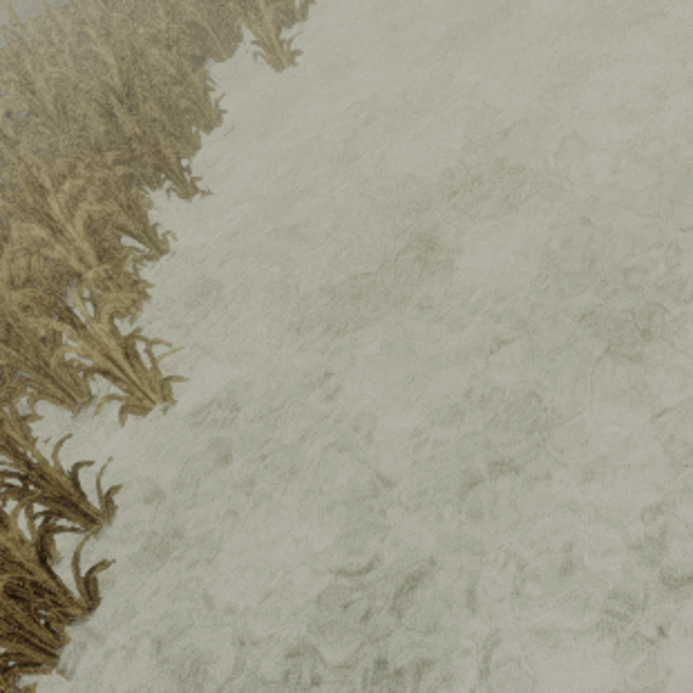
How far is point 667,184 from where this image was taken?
630 centimetres

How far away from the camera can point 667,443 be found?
436 cm

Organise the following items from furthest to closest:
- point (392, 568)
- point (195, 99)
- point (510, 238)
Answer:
point (195, 99) → point (510, 238) → point (392, 568)

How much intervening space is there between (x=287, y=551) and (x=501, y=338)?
239 centimetres

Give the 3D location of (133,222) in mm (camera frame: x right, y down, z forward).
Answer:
(-2287, -1326, 8709)

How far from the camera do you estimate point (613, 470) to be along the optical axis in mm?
4408

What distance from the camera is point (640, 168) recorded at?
666 cm

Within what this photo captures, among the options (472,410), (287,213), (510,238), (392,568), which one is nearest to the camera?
(392,568)

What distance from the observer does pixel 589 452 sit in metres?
4.60

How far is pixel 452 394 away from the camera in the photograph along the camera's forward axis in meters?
5.60

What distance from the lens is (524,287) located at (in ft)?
20.2

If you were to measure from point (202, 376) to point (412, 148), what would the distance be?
3.85 m

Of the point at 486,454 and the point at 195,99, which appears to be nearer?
the point at 486,454

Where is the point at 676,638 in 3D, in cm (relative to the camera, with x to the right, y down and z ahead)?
(177, 157, 347)

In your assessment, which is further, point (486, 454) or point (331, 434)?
point (331, 434)

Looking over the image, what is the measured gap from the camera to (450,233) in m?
7.28

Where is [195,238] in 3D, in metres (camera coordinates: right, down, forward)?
(-1.81, -1.31, 9.71)

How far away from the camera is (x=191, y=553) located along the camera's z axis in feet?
18.5

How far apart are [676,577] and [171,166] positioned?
26.2 ft

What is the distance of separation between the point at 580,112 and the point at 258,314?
414 centimetres

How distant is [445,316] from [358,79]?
6279 millimetres

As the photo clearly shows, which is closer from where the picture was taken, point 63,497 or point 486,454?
point 486,454

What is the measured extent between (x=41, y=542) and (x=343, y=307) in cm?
338
